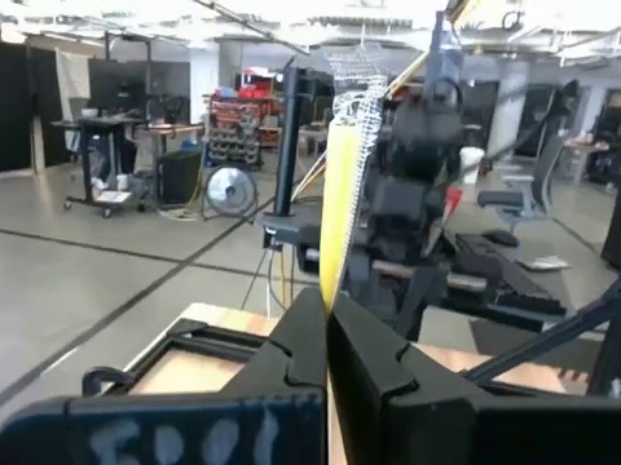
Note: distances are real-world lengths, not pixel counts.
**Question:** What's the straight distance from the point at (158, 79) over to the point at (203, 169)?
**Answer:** 4.0 feet

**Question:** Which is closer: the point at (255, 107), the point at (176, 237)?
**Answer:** The point at (176, 237)

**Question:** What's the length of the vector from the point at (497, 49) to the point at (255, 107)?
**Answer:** 8.6 feet

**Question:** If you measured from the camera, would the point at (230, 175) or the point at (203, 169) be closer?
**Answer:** The point at (230, 175)

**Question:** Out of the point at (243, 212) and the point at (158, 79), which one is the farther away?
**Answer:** The point at (158, 79)

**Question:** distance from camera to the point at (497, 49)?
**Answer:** 14.4 feet

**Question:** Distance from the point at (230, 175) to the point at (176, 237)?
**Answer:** 2.5 feet

